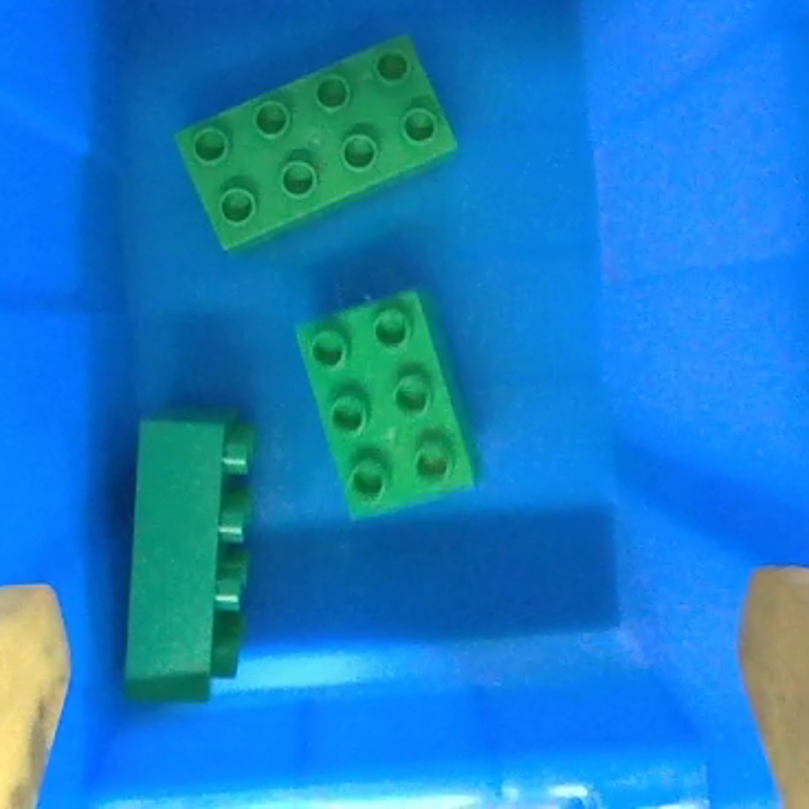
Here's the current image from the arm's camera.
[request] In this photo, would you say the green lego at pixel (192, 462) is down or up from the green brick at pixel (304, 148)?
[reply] down
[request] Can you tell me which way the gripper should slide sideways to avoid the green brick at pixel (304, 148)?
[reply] right
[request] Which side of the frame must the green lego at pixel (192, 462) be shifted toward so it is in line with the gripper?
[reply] right
